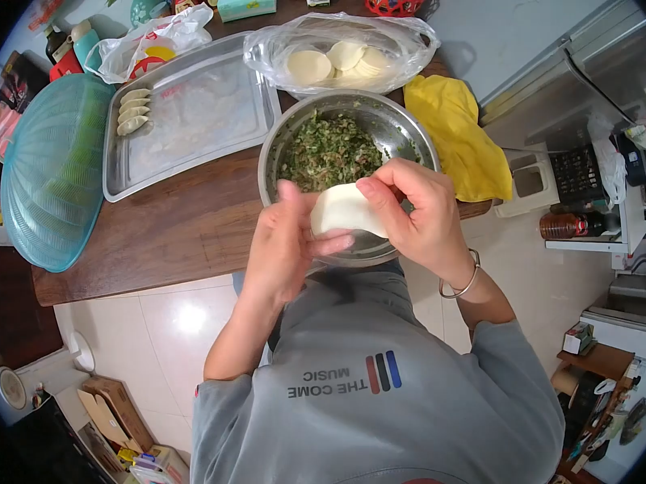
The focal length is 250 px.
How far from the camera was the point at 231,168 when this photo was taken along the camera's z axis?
356 mm

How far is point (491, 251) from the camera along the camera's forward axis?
116.2 cm

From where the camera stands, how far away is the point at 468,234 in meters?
1.169

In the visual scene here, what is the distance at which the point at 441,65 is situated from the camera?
37.3 centimetres

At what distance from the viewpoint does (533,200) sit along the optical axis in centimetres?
85.1

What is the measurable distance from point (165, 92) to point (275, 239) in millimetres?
513

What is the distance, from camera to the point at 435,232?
18.2cm

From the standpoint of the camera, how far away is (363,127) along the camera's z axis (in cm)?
34.4

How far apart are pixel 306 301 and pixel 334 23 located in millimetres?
489

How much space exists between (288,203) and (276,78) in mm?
221

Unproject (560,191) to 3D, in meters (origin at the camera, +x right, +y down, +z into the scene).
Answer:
(0.980, -0.198, 0.653)

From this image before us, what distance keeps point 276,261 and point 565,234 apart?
67.53 inches

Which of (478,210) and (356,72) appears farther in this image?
(478,210)

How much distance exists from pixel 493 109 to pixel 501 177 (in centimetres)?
13.1

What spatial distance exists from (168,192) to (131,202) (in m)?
0.086

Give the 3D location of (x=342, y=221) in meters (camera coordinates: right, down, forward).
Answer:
(0.017, -0.018, 0.215)

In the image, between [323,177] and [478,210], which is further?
[478,210]

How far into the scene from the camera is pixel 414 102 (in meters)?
0.345

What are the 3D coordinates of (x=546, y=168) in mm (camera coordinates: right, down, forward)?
(977, -311, 718)

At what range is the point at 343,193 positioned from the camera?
0.686 feet
